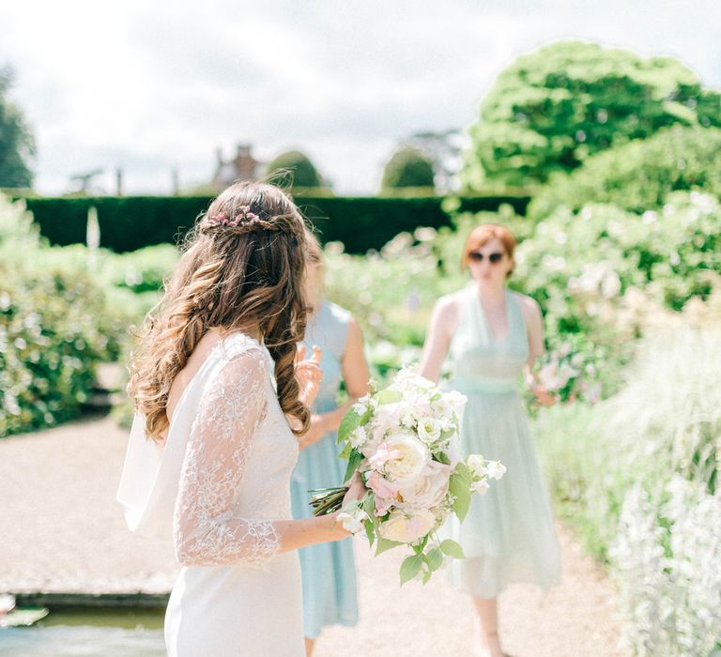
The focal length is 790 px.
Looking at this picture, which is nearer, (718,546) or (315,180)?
(718,546)

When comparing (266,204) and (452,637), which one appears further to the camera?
(452,637)

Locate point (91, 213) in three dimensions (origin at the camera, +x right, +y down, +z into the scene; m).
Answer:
(-5.79, -2.48, 16.95)

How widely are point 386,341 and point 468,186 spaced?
20.3 metres

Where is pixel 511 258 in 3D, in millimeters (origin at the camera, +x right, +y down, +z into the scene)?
(697, -323, 3641)

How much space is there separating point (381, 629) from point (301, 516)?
1.05 metres

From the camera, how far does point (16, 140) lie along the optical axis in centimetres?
4159

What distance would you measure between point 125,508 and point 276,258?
80cm

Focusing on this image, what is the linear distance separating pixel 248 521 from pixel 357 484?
0.94ft

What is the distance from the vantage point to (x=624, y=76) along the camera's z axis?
1042 inches

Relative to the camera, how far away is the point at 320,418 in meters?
2.94

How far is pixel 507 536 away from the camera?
343 cm

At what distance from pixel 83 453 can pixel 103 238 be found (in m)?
14.8

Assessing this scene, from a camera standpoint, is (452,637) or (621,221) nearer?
(452,637)

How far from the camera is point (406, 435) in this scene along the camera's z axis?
176 centimetres

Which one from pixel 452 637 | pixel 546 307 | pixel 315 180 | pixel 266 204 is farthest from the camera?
pixel 315 180

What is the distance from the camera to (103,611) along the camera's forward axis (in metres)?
3.88

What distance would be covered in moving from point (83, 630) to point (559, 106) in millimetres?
25708

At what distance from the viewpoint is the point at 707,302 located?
710cm

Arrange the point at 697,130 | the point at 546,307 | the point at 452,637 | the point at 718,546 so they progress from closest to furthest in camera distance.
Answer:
the point at 718,546
the point at 452,637
the point at 546,307
the point at 697,130

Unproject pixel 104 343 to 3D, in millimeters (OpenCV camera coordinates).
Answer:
(-3031, 172, 9328)

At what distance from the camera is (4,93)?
135ft

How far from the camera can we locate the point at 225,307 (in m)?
1.64
